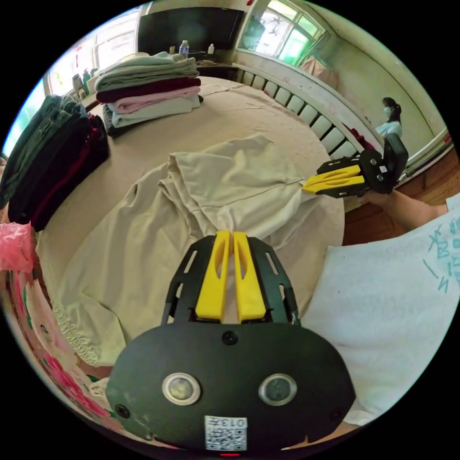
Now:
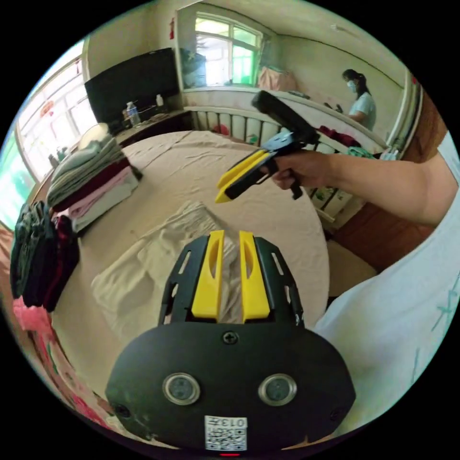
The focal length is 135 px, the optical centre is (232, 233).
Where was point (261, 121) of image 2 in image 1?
[305, 103]
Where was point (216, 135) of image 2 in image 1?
[268, 97]
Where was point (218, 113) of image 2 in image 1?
[266, 80]
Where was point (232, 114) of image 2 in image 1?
[280, 85]
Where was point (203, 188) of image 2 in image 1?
[265, 130]
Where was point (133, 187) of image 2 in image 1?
[194, 106]
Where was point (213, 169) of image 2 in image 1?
[272, 121]
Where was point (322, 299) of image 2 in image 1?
[340, 239]
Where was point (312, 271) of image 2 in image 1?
[336, 217]
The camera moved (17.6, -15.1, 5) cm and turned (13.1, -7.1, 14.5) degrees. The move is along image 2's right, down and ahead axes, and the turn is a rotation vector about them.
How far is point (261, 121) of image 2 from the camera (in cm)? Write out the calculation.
Same point in image 1: (305, 103)
Lens distortion: too large to triangulate
Depth by eye ≈ 69.7 cm
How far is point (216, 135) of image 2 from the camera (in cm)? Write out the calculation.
Same point in image 1: (268, 97)
Lens distortion: too large to triangulate
Depth by eye ≈ 58.2 cm
